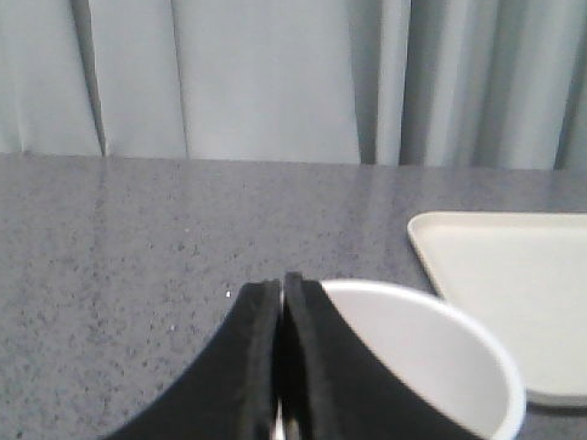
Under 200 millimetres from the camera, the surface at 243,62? No.
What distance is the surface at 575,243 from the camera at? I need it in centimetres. 48 centimetres or so.
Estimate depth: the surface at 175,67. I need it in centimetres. Looks like 58 centimetres.
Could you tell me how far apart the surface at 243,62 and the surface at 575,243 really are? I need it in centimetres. About 34 centimetres, straight-line.
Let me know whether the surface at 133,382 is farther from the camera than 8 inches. Yes.
